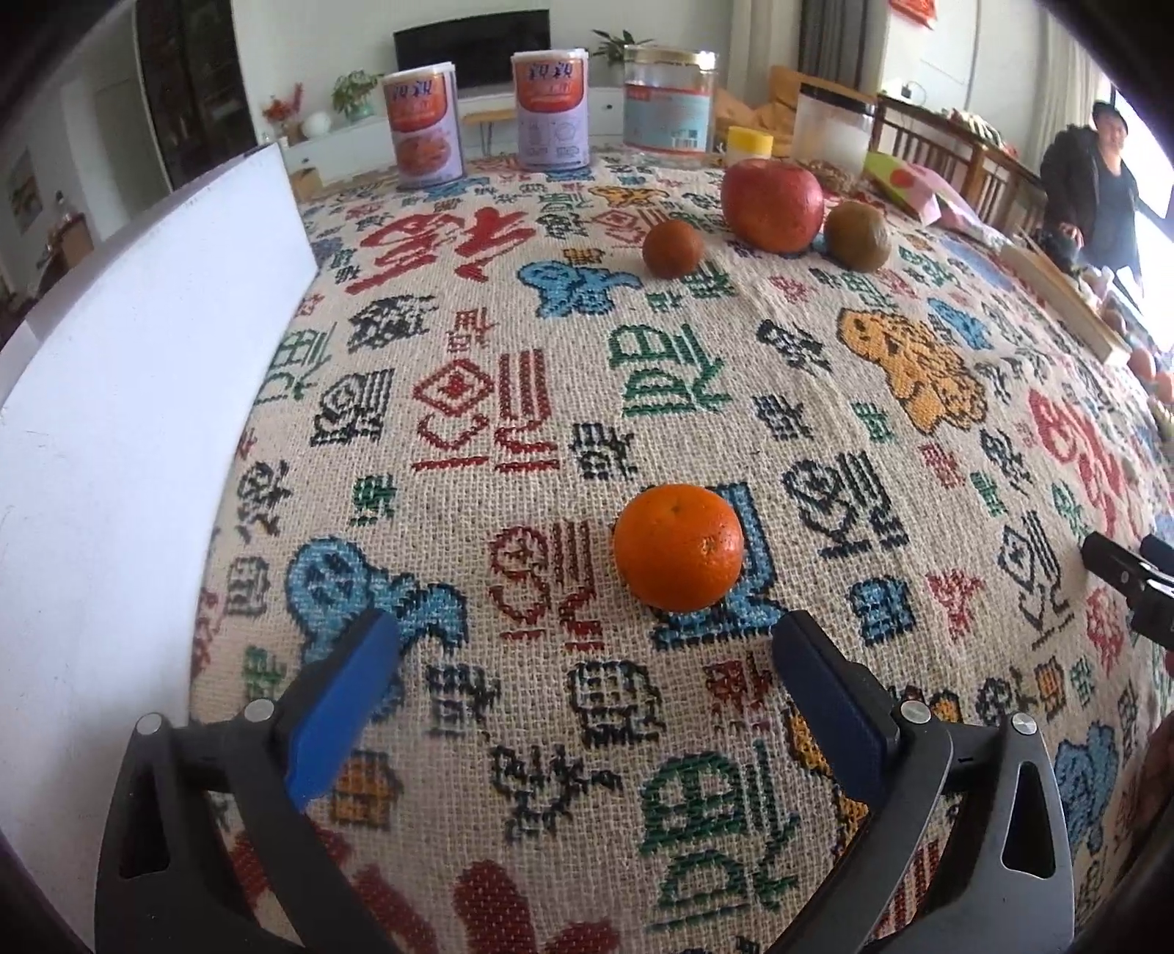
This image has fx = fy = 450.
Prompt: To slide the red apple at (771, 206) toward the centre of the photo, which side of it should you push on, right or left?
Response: Right

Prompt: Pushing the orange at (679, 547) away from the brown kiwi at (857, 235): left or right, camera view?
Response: Left

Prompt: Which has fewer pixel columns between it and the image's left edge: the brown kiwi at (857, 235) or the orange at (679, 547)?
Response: The orange

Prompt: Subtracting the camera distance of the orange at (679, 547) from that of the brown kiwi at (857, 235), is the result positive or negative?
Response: Positive

